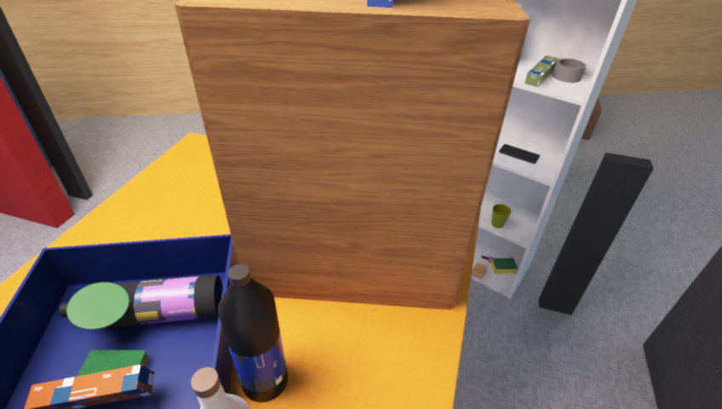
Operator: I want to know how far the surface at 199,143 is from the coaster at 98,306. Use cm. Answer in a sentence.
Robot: The real-world distance between the surface at 199,143 and the coaster at 98,306 is approximately 77.3 cm.
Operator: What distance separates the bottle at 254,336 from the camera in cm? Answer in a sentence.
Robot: From where the picture was taken, the bottle at 254,336 is about 64.6 cm away.
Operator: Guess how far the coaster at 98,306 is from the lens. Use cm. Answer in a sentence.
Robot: The scene depth at the coaster at 98,306 is 81.2 cm.
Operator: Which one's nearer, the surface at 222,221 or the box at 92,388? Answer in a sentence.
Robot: Between the surface at 222,221 and the box at 92,388, the lens is nearest to the box at 92,388.
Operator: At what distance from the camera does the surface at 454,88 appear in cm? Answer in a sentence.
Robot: The surface at 454,88 sits 61.6 cm from the camera.
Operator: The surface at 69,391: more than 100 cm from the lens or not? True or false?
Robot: false
